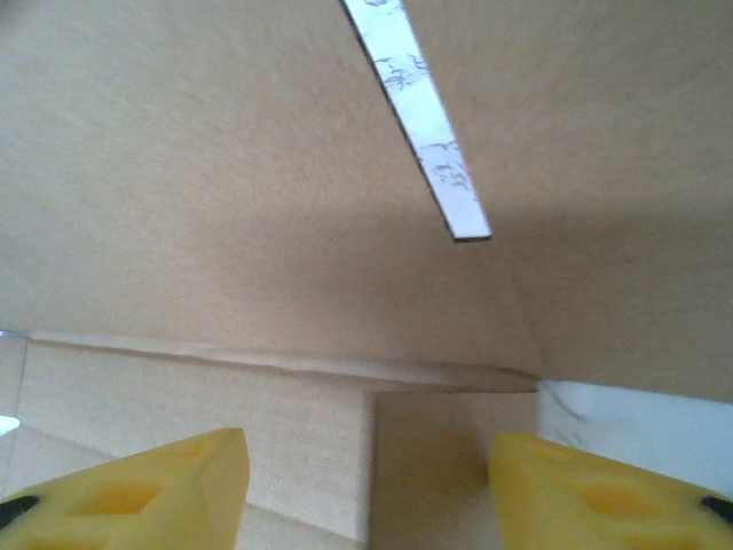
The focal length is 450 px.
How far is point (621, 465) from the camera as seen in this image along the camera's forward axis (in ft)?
0.239

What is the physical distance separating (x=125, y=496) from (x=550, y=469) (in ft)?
0.222

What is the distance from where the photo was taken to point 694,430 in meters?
0.091

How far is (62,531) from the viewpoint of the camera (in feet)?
0.188

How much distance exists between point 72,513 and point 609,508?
79mm

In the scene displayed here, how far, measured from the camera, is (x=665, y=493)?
6.5 cm

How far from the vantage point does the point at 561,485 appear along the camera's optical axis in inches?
2.64

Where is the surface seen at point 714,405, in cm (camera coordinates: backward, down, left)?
(-9.1, 2.6, -7.1)

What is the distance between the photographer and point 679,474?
3.61 inches

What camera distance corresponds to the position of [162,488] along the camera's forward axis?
0.067m

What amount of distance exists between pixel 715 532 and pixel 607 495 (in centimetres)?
1.5

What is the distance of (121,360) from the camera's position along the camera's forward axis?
0.191m

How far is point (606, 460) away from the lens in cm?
7.5

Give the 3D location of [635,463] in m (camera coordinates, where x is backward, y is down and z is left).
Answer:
(-0.096, 0.040, -0.058)

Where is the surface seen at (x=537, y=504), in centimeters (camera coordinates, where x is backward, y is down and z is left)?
(-6.9, 3.5, -2.6)
